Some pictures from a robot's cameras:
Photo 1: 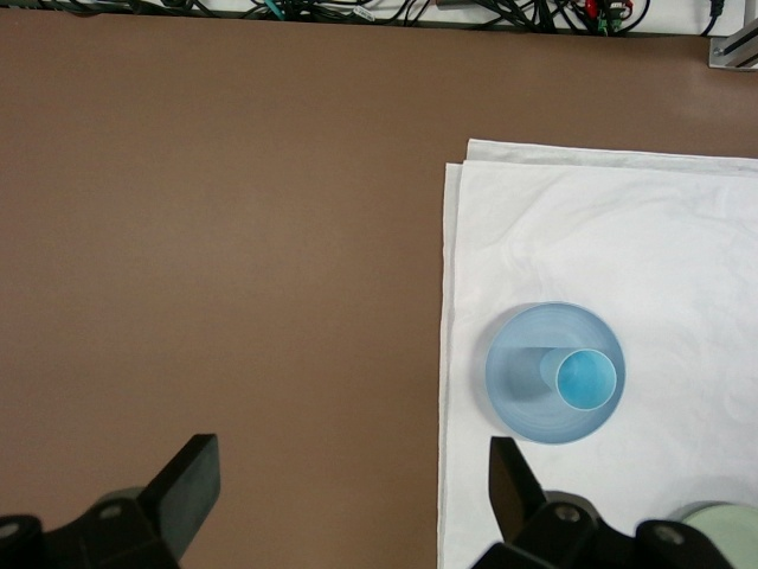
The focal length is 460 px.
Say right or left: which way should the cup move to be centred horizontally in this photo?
left
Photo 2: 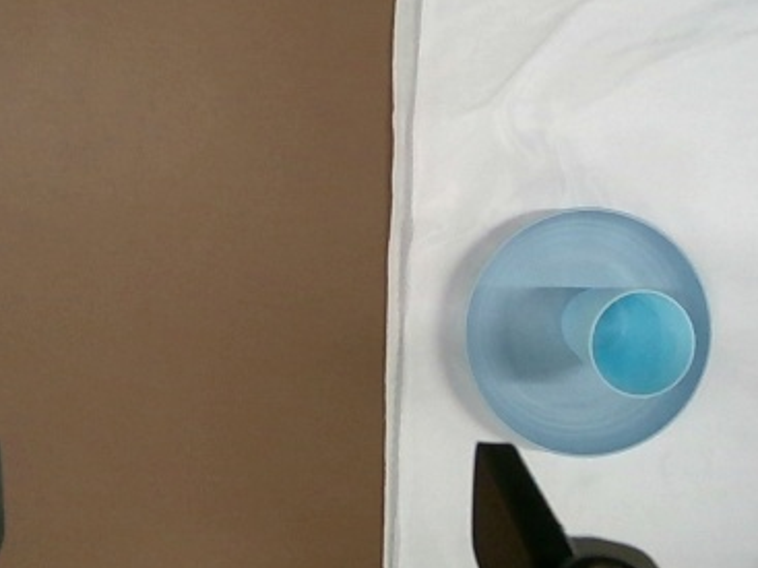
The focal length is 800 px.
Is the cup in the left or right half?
right
